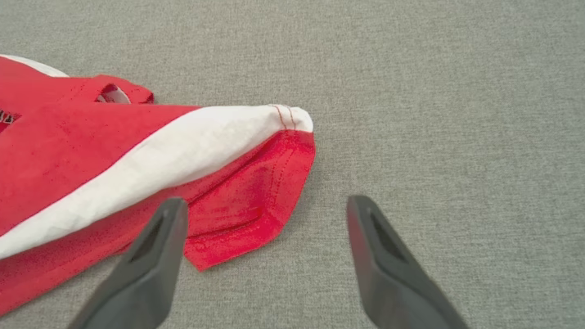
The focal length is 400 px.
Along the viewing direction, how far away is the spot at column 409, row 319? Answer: Around 2.9 in
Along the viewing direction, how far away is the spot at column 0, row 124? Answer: Around 9.3 in
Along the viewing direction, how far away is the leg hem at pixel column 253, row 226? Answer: Around 8.7 in
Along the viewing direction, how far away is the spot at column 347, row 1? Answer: Around 12.2 in
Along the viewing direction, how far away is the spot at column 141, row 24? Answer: Around 12.4 in
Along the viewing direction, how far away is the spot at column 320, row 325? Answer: Around 8.0 in
